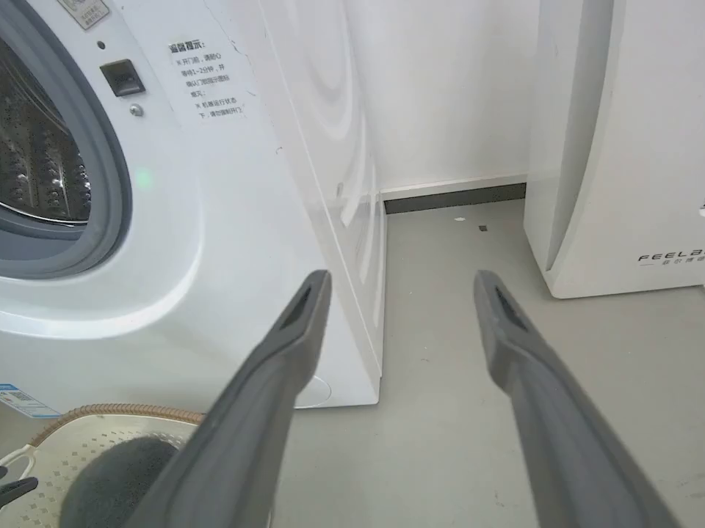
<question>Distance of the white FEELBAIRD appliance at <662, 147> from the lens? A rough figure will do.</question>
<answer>about 37 cm</answer>
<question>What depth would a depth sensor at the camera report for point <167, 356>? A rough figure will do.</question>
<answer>about 47 cm</answer>
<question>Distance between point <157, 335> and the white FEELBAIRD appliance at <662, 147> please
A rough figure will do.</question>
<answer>about 62 cm</answer>
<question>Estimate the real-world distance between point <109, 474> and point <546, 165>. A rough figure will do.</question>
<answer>about 70 cm</answer>
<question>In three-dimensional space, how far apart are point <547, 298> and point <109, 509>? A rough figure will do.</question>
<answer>about 67 cm</answer>
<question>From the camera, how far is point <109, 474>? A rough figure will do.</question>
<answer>about 44 cm</answer>
